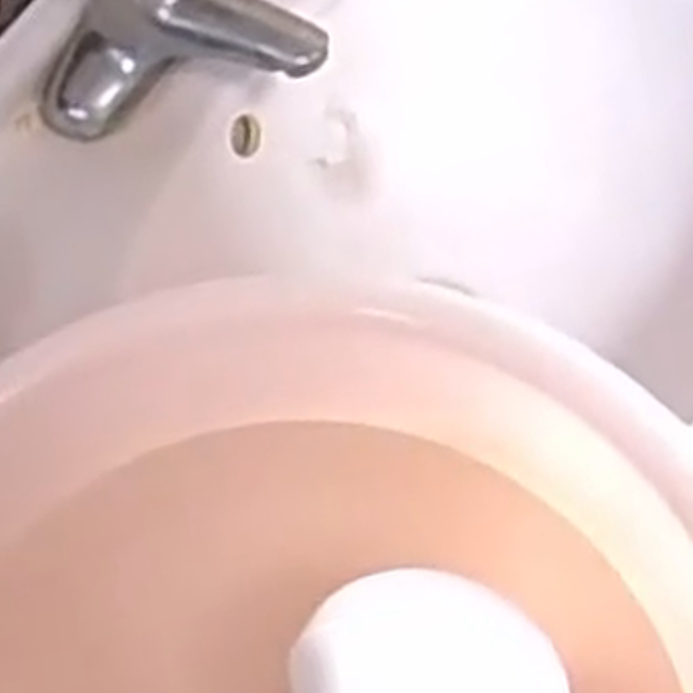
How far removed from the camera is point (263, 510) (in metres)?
0.589

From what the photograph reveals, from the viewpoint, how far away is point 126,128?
0.769m

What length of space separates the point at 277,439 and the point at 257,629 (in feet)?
0.245

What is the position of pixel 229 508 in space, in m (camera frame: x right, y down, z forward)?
(-0.046, 0.063, 0.586)

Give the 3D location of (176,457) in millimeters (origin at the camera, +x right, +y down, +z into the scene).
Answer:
(-66, 43, 578)

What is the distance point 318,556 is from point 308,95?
33.9 cm

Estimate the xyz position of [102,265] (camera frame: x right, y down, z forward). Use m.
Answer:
(-0.121, -0.040, 0.734)

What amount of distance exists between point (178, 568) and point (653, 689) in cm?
18.4

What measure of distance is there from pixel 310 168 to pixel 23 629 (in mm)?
388

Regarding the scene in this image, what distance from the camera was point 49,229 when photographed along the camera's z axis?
736 millimetres

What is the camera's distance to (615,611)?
0.578m

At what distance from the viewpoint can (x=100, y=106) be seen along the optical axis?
0.761 m

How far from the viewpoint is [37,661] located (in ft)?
1.824

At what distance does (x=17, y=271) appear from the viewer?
0.721 meters

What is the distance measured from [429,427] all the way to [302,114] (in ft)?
1.018

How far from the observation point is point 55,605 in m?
0.560

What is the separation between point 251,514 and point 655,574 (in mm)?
157

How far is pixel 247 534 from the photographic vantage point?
588 millimetres
